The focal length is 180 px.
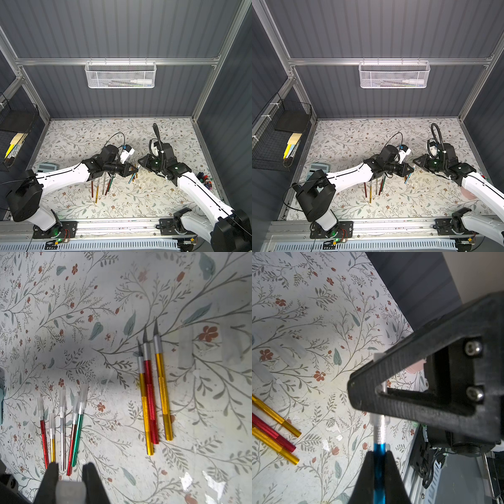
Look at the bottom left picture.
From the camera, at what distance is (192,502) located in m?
0.222

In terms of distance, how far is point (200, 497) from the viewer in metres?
0.219

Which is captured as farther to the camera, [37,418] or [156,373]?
[37,418]

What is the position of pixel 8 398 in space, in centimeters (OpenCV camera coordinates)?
(-34.6, 6.0, 46.6)

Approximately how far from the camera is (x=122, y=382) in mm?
263

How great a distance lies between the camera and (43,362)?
365mm

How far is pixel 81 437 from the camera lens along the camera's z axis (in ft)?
1.005

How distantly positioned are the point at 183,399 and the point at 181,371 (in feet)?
0.096

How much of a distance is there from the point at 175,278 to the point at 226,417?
0.147m

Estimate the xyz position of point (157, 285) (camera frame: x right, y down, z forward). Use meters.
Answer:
(0.035, -0.105, 0.235)

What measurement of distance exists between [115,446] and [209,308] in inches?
7.70

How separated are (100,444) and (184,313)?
204 mm

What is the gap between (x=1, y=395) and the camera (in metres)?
0.479

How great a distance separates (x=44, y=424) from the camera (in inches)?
14.30

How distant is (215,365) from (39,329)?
1.100 feet

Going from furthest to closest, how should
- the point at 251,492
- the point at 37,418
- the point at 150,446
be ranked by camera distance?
1. the point at 37,418
2. the point at 150,446
3. the point at 251,492

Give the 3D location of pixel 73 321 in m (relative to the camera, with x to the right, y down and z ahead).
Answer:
(-0.096, -0.097, 0.313)

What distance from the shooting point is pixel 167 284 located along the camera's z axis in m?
0.230

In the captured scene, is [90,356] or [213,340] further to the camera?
[90,356]

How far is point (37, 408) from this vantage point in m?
0.380

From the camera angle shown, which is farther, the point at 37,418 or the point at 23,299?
the point at 23,299

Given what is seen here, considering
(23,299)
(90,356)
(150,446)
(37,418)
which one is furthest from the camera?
(23,299)

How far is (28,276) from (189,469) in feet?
1.582
